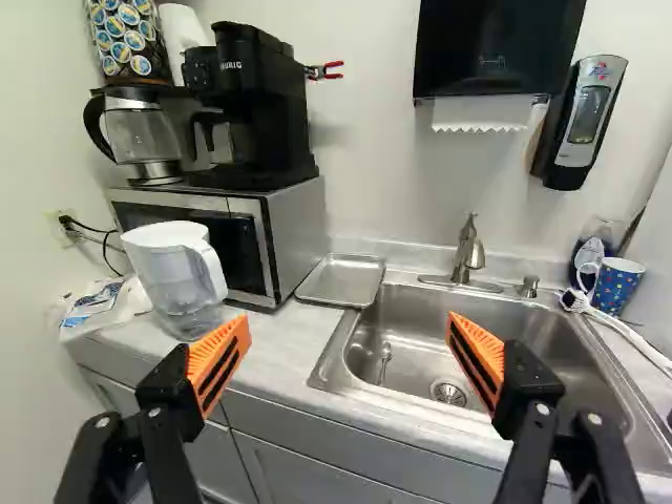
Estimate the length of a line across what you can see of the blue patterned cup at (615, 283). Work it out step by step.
Real size ≈ 14.4 cm
Edges: (603, 311), (626, 260)
Apparent size = √((626 - 603)² + (311 - 260)²) = 56 px
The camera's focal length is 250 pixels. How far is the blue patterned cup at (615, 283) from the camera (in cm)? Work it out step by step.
Depth = focal length · real size / apparent size = 250 · 14.4 / 56 = 64.3 cm
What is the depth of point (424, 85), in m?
0.530
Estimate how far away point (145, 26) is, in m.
0.654
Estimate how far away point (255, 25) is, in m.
0.744
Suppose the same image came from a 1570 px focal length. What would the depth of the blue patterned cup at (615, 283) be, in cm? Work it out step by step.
Depth = focal length · real size / apparent size = 1570 · 14.4 / 56 = 403.7 cm
